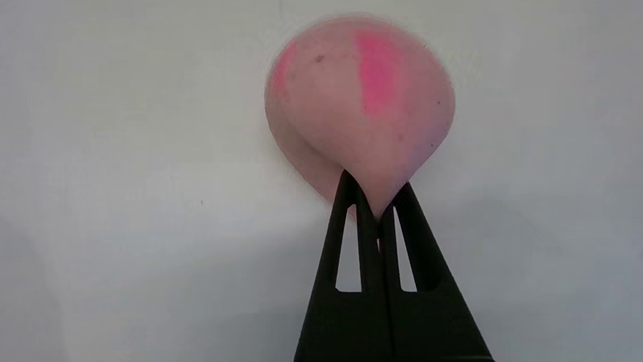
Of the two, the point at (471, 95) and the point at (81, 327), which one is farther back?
point at (471, 95)
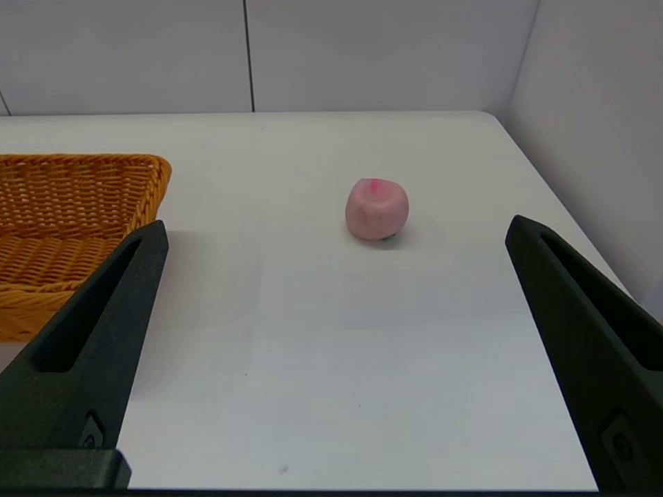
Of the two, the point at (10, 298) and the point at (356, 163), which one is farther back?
point at (356, 163)
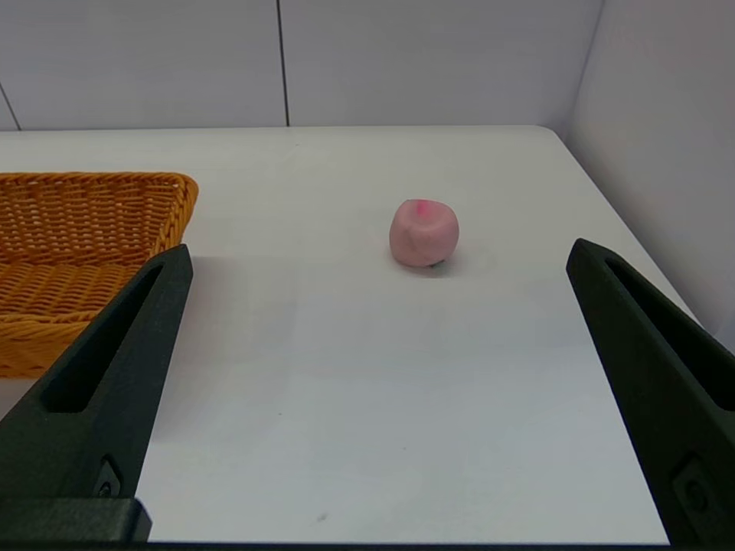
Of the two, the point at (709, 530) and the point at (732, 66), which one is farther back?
point at (732, 66)
